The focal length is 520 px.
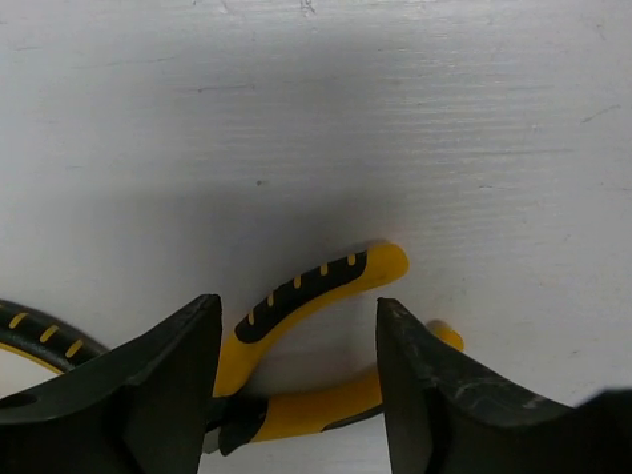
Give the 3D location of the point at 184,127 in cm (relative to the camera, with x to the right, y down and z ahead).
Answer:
(-3.9, -3.2, 15.5)

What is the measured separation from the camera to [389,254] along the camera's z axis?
0.159 metres

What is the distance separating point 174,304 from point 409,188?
0.287 feet

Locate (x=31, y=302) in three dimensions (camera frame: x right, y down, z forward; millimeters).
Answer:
(-99, 23, 179)

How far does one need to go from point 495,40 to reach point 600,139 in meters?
0.044

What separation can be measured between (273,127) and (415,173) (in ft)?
0.147

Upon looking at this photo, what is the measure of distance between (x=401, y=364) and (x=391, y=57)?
0.088m

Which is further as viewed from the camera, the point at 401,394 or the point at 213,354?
the point at 213,354

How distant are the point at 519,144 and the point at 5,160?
0.512 ft

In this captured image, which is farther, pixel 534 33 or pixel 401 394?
pixel 534 33

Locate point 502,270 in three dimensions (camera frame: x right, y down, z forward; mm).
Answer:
(61, 11, 171)

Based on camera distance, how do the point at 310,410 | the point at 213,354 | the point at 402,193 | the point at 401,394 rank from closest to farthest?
the point at 401,394 → the point at 213,354 → the point at 402,193 → the point at 310,410

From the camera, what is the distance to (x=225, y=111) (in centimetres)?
15.3

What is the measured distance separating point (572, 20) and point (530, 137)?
32 mm

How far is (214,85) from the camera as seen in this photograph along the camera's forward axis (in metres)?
0.150

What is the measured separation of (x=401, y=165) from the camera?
158mm

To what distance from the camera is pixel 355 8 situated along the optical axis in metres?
0.142

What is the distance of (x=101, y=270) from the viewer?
0.572ft

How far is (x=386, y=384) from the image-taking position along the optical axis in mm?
120

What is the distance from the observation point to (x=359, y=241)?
16.8 cm

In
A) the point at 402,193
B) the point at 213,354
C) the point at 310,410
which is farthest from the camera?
the point at 310,410

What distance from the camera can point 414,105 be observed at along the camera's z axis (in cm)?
15.1
